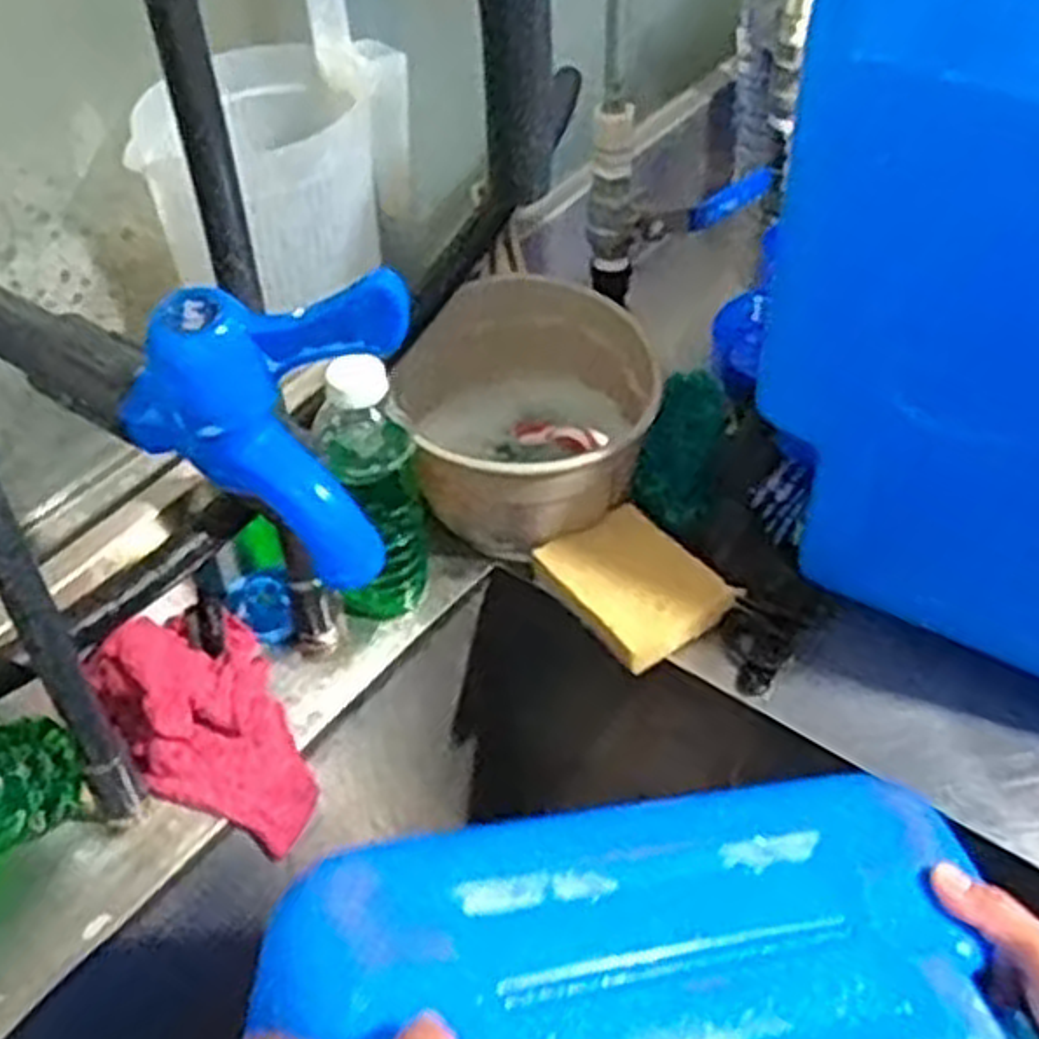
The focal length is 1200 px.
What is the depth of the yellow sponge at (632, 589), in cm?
72.7
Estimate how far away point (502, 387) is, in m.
0.717
